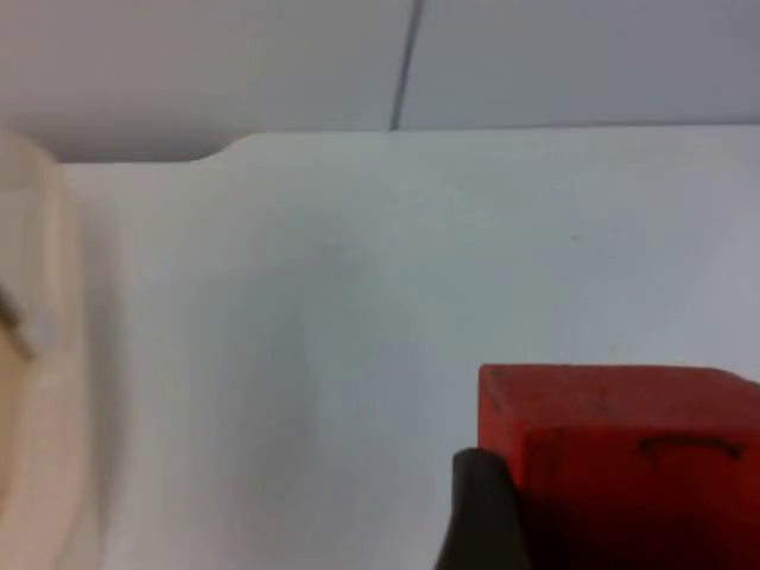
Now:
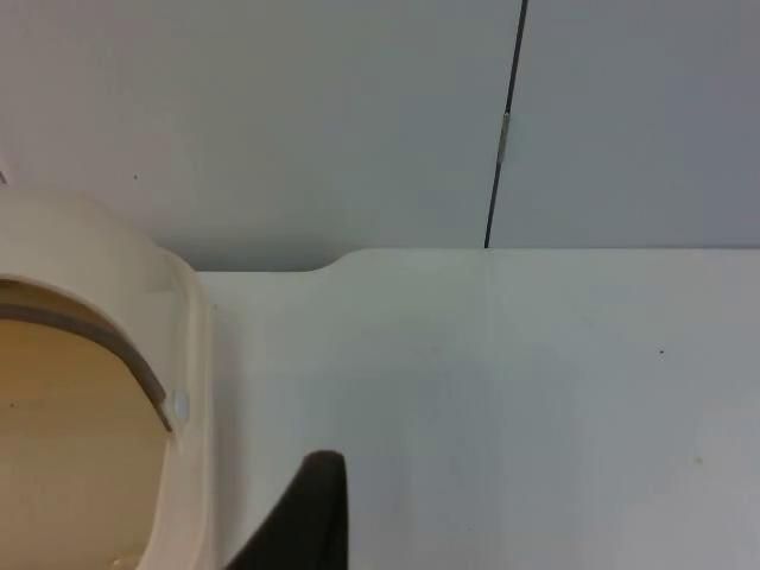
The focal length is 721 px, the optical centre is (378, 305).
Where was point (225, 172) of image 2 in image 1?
[79, 37]
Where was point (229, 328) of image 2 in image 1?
[101, 230]
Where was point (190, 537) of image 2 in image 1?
[70, 488]
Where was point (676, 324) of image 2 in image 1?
[596, 210]
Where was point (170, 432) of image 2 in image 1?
[31, 362]
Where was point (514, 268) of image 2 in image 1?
[426, 154]
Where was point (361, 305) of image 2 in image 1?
[258, 199]
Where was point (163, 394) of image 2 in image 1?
[20, 316]
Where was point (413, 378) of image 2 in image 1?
[323, 279]
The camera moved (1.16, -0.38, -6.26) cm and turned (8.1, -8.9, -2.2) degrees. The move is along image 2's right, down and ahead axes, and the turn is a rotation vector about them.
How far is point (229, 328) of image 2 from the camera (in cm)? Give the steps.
Same point in image 1: (101, 230)
Lens distortion: small
Without the rotation = (101, 230) rotated by (-8.1, 8.9, 2.2) degrees = (225, 325)
Parallax in x = 225 - 229 = -4 px, too small to triangulate
Depth ≈ 60.1 cm
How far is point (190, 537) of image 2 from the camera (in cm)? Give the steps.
Same point in image 1: (70, 488)
Lens distortion: small
Without the rotation = (70, 488) rotated by (-8.1, 8.9, 2.2) degrees = (176, 578)
Parallax in y = 578 - 537 = 41 px
Pixels from centre = 578 - 305 = 273 px
Depth = (focal length · move down - pixels from centre · move ahead) / parallax = (721 · (-0.38) - 273 · (-6.26)) / 41 = (-273.98 - (-1708.98)) / 41 = 1435 / 41 = 35.0 cm
